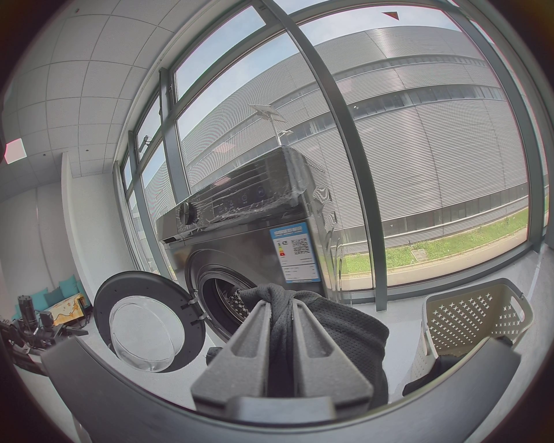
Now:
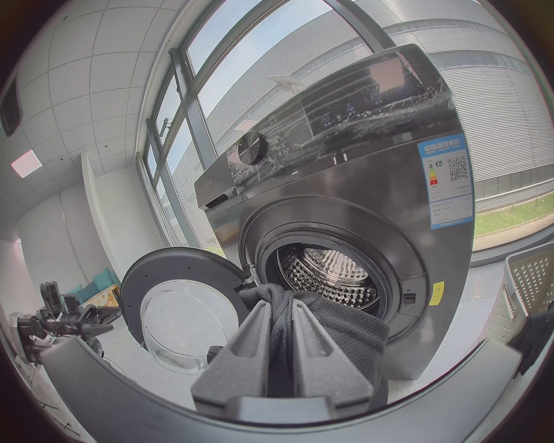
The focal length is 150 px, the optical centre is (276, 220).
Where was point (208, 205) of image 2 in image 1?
[164, 241]
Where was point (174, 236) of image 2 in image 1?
[141, 249]
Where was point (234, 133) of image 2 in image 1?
[203, 163]
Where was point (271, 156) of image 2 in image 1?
[196, 222]
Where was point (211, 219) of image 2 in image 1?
[167, 251]
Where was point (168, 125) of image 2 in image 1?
[147, 142]
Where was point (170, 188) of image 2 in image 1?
[142, 201]
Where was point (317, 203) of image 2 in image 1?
[224, 256]
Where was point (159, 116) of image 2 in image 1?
[140, 132]
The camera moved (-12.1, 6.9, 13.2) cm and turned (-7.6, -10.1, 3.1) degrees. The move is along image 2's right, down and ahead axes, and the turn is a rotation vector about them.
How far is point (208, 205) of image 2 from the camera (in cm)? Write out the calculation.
Match in image 1: (164, 241)
Lens distortion: too large to triangulate
Depth ≈ 40.8 cm
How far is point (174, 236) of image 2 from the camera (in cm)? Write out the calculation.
Match in image 1: (141, 249)
Lens distortion: too large to triangulate
Depth ≈ 309.3 cm
